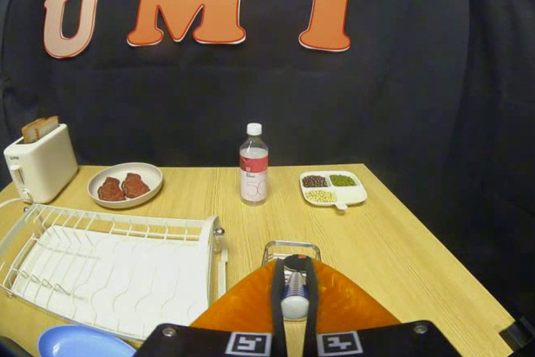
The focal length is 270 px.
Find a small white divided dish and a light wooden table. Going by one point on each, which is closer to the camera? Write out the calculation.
Small white divided dish: pixel (333, 189), depth: about 62.4 cm
Light wooden table: pixel (399, 256), depth: about 41.5 cm
Comparison: 41.5 < 62.4
Answer: light wooden table
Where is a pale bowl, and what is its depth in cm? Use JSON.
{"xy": [125, 185], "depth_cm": 53.6}
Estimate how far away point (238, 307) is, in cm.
8.8
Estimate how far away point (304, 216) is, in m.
0.542
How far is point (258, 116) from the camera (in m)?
0.757
